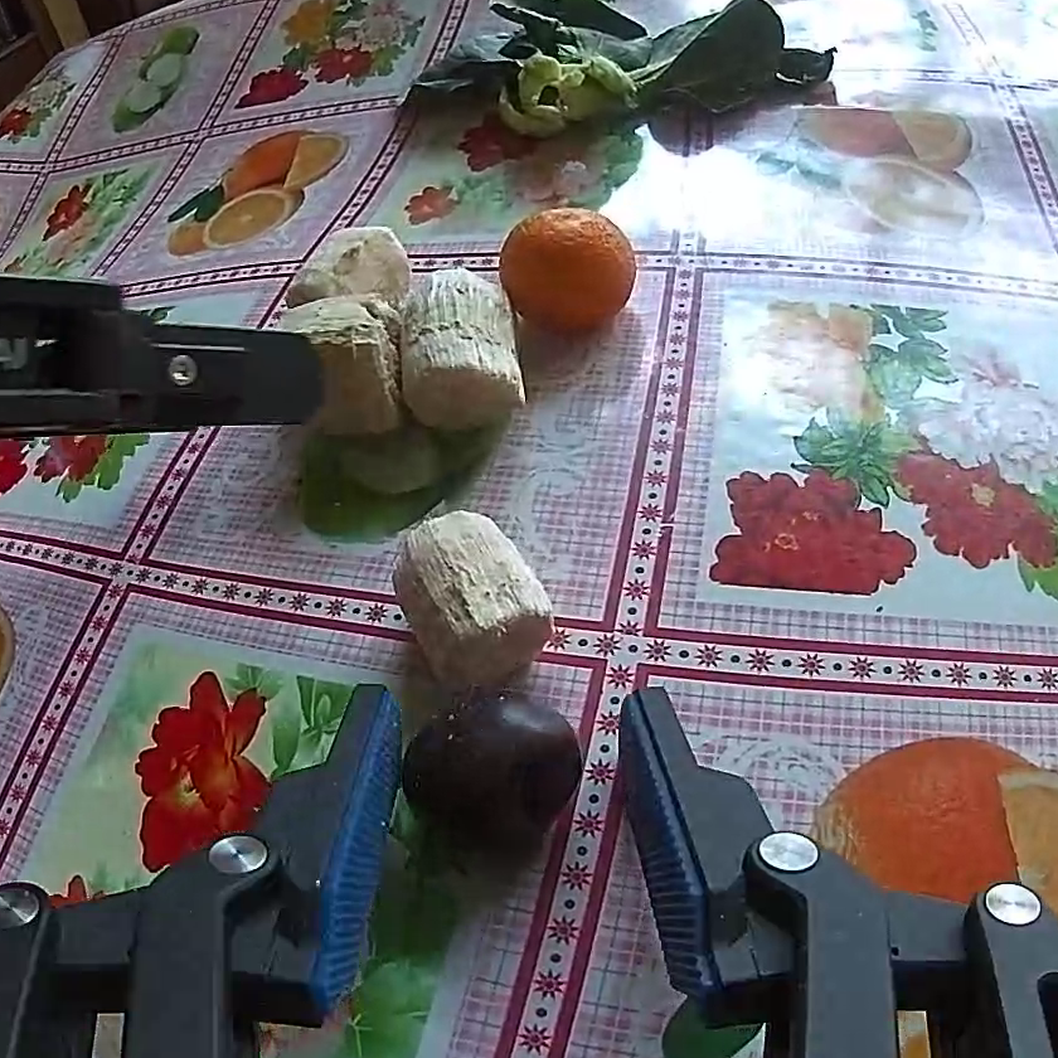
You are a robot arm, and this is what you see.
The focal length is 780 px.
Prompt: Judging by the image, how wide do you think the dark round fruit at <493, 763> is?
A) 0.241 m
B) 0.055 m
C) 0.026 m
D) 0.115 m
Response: C

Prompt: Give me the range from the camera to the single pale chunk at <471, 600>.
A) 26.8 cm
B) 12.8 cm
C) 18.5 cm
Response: B

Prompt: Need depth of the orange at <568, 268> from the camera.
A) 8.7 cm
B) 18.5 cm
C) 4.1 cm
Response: B

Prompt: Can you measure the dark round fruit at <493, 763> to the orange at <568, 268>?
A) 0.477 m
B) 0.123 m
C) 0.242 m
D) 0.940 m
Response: B

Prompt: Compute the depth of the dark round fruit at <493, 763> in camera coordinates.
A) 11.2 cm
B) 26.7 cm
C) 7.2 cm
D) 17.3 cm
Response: A

